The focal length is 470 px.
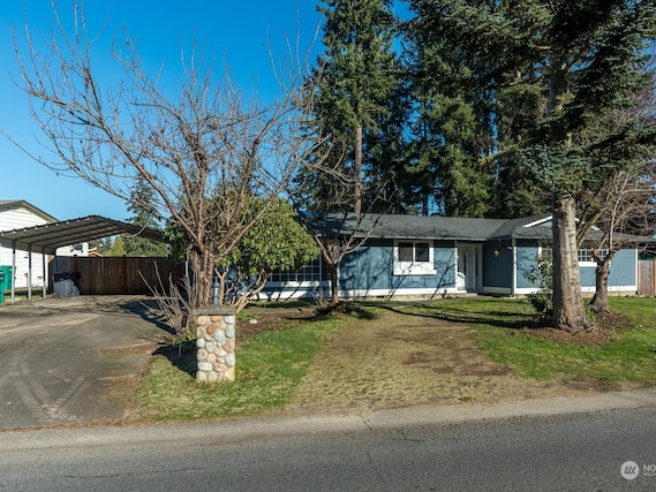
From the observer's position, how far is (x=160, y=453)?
453 cm

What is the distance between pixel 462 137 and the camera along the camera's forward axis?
29.6m

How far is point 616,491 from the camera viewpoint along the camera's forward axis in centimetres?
356

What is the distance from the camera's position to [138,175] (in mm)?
8067

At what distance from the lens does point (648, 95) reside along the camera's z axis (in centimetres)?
1259

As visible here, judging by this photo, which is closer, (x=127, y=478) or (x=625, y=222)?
(x=127, y=478)

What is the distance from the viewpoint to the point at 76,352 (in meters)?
8.83

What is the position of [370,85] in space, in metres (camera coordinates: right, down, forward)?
(2.17, -8.11, 23.87)

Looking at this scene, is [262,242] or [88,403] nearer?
[88,403]

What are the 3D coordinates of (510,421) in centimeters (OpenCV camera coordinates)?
(208, 199, 532)

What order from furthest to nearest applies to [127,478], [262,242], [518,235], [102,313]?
[518,235] > [102,313] > [262,242] > [127,478]

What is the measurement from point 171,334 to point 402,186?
76.8ft

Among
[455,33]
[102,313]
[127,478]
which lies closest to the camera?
[127,478]

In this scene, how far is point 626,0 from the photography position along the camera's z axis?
7724mm

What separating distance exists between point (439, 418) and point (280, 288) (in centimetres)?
1236

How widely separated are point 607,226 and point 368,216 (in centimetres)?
957

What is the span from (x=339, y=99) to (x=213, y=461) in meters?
22.9

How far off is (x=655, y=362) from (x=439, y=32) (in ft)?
24.1

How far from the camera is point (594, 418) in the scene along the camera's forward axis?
5.34 m

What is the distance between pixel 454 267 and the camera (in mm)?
19254

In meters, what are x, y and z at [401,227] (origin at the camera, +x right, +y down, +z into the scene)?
(3.02, -0.75, 19.18)

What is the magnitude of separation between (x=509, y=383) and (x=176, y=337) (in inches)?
248

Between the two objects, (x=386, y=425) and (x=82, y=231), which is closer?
(x=386, y=425)
